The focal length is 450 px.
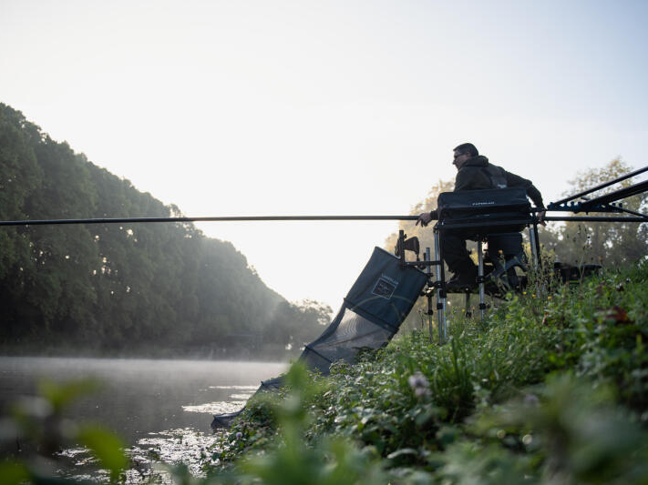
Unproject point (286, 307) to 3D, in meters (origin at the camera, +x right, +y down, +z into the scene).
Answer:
(-5.55, 9.61, 66.47)

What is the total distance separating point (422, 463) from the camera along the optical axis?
1.75 m

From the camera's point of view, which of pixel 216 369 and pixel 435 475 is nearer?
pixel 435 475

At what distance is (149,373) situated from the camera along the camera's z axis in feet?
53.4

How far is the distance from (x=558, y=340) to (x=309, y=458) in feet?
5.40

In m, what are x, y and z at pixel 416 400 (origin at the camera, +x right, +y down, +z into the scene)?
(0.42, 0.72, 2.03)

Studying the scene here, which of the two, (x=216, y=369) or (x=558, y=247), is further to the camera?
(x=558, y=247)

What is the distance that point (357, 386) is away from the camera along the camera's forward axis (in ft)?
9.91

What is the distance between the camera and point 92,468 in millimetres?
3851

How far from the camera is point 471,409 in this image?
190 cm

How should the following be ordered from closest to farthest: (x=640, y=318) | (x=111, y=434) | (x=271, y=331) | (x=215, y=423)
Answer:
(x=111, y=434), (x=640, y=318), (x=215, y=423), (x=271, y=331)

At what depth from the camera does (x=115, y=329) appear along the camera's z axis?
32.9 meters

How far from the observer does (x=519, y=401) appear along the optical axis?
1589 mm

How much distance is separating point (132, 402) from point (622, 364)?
808 centimetres

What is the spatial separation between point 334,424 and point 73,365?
60.6ft

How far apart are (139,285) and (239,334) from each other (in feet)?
66.9

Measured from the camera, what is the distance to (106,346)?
109 ft

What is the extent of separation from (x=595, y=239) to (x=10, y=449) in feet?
91.8

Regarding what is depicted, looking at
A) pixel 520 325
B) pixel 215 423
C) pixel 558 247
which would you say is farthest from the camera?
pixel 558 247

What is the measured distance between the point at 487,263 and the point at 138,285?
33135mm

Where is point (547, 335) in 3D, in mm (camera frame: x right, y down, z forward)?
(1103, 460, 2221)

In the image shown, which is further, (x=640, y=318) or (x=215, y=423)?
(x=215, y=423)

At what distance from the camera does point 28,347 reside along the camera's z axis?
25.3 meters
